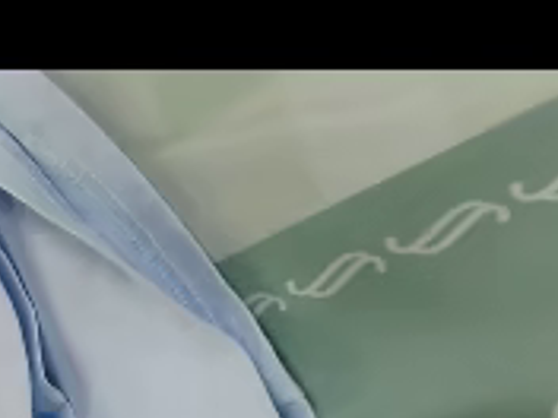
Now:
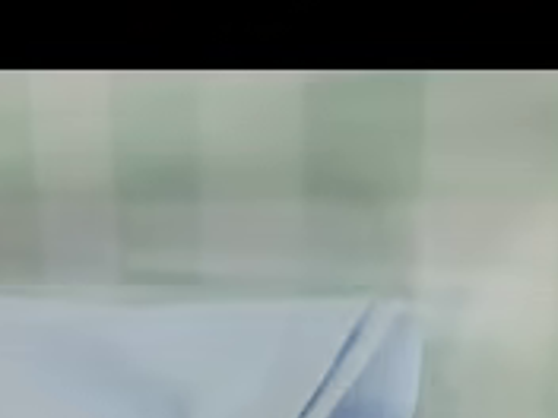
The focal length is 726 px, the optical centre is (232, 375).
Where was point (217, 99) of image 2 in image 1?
out of view
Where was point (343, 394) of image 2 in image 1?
out of view
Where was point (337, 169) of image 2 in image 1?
out of view
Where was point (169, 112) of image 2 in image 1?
out of view
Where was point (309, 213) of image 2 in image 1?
out of view
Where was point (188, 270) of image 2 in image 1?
out of view
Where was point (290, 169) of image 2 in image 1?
out of view
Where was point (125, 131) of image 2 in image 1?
out of view
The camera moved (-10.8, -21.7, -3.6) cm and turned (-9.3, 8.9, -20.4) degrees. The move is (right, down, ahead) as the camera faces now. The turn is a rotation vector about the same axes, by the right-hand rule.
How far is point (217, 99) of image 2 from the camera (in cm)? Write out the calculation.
Match in image 1: out of view, so can't triangulate
Estimated depth ~ 26.5 cm
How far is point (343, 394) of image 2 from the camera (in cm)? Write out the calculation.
Match in image 1: out of view, so can't triangulate
Estimated depth ~ 25.7 cm
